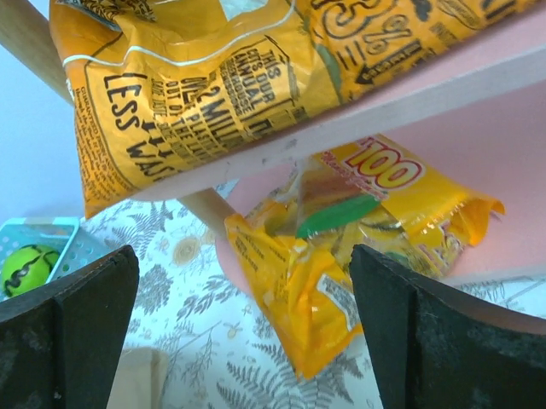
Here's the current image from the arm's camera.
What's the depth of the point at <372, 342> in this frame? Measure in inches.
The z-distance from the camera to the point at <372, 342> is 5.0 inches.
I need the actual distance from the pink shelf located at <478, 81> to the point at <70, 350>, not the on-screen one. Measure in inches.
The pink shelf located at <478, 81> and the point at <70, 350> are 6.1 inches apart.
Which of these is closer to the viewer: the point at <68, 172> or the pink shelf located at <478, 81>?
Looking at the point at <68, 172> and the pink shelf located at <478, 81>, the camera sits closer to the pink shelf located at <478, 81>.
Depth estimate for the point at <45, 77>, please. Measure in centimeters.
The point at <45, 77> has a depth from the camera of 22.1 centimeters.
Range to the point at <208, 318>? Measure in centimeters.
From where the picture was taken, the point at <208, 318> is about 36.4 centimeters away.
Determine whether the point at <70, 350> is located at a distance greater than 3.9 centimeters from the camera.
Yes.
